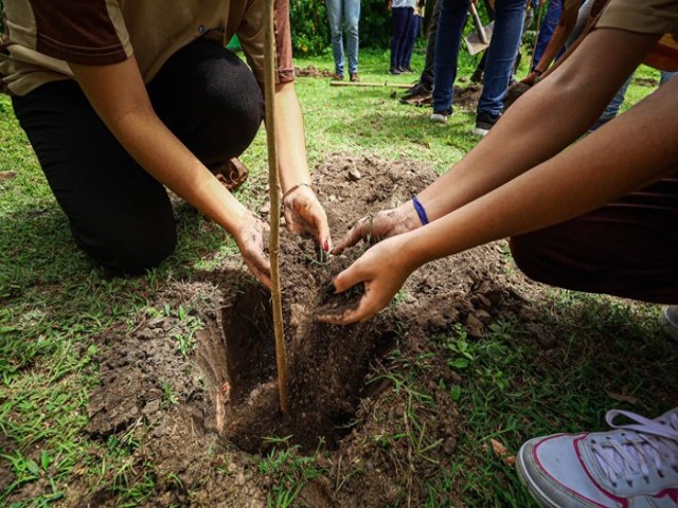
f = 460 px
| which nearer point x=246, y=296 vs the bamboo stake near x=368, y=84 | Point x=246, y=296 |
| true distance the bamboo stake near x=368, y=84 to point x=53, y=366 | 3.489 m |
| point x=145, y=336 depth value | 0.994 m |
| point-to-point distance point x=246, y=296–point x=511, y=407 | 0.673 m |
